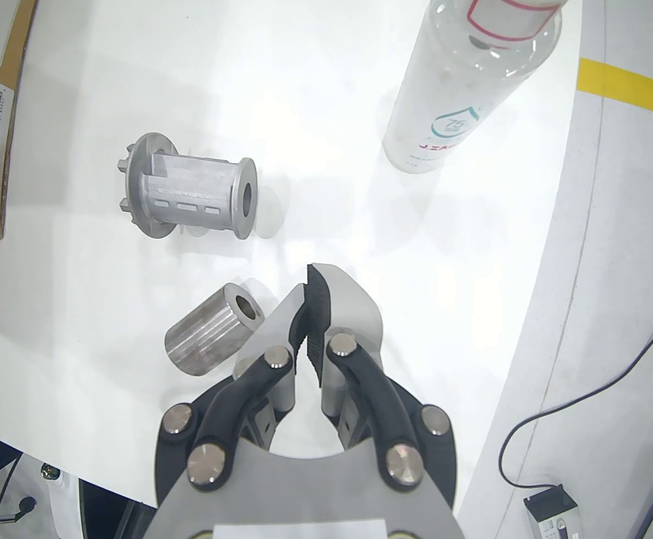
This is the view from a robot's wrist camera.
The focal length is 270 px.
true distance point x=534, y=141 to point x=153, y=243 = 26.7 centimetres
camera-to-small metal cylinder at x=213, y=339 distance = 15.2 centimetres
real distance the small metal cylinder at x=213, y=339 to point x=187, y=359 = 2.0 centimetres
